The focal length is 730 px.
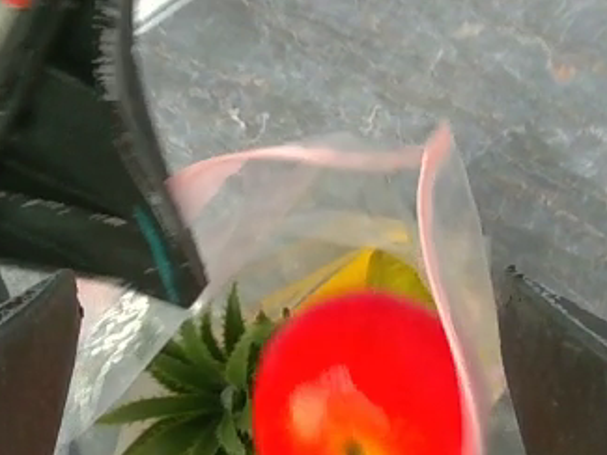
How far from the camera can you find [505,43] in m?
0.542

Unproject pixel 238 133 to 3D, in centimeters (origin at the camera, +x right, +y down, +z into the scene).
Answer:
(-5.1, -7.5, 57.3)

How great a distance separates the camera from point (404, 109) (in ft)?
1.785

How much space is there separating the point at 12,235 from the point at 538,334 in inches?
5.89

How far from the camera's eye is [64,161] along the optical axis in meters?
0.199

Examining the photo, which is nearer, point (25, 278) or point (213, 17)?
point (25, 278)

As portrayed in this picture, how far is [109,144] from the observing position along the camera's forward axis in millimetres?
199

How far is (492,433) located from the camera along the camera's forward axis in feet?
1.499

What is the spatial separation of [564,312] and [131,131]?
12.6cm

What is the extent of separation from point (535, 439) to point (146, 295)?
0.138 metres

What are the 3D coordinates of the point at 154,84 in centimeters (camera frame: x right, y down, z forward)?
(-12.6, -12.0, 60.8)

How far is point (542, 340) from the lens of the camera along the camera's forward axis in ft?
0.407

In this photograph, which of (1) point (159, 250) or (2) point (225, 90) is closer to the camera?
(1) point (159, 250)

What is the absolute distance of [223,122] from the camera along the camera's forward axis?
0.580 m

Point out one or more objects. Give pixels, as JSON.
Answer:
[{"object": "apple", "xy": [361, 439]}]

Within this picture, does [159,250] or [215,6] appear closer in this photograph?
[159,250]

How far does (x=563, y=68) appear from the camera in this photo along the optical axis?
0.525 m
